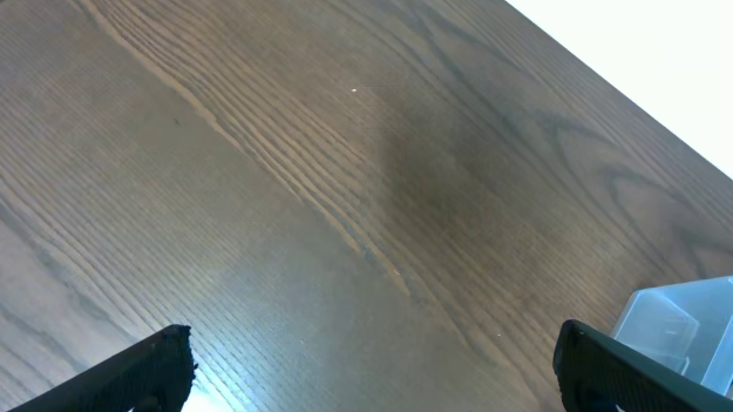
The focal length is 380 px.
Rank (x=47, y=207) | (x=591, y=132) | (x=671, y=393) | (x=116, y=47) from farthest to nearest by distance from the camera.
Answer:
(x=591, y=132) > (x=116, y=47) > (x=47, y=207) > (x=671, y=393)

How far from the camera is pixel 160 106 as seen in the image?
0.382 metres

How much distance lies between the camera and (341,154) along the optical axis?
39.5cm

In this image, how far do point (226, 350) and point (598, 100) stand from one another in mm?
488

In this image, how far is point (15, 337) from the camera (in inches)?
12.61

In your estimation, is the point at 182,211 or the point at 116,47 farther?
the point at 116,47

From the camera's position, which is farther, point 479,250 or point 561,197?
point 561,197

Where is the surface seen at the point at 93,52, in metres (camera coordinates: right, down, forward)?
(-0.280, -0.157, 0.386)

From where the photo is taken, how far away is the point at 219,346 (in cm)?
33.8

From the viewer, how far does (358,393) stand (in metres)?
0.344

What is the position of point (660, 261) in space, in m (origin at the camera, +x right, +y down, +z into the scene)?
(0.322, 0.060, 0.413)

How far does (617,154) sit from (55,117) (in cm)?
59.7

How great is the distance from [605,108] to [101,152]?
1.804 feet

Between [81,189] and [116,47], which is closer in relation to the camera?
[81,189]

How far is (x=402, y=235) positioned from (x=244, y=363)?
7.42 inches

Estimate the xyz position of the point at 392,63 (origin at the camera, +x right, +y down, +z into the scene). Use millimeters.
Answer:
(29, -159, 428)

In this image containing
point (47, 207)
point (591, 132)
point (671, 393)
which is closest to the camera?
point (671, 393)

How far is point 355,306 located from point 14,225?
0.318 metres

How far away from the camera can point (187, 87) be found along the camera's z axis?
39.1 cm

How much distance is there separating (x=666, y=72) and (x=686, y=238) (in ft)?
0.607

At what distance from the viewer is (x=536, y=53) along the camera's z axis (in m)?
0.455

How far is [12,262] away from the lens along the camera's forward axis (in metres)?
0.333

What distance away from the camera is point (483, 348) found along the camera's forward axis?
1.207ft
